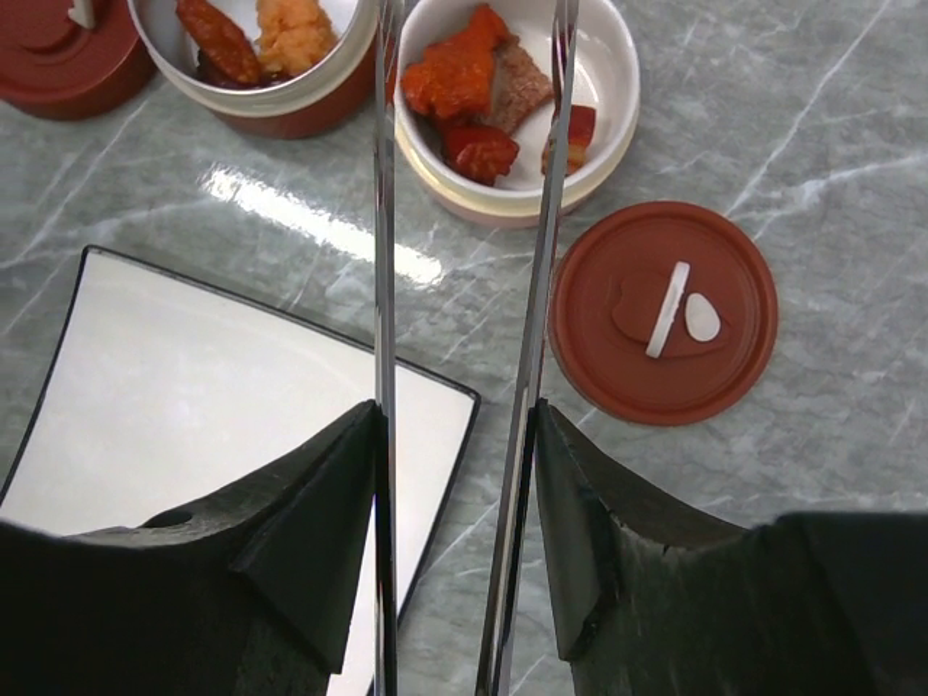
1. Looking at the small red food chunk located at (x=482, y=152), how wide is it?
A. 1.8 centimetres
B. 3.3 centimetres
B
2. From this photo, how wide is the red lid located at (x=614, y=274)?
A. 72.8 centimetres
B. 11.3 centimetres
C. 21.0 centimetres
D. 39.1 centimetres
B
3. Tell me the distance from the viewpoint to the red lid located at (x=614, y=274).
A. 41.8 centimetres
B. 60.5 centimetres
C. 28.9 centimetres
C
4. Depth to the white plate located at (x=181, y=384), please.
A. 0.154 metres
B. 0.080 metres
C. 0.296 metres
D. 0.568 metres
C
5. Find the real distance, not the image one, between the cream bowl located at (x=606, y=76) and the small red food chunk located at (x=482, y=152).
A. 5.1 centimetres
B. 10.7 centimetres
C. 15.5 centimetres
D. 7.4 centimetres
D
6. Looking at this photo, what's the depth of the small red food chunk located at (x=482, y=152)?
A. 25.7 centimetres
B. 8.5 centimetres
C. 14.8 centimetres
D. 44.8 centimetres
A
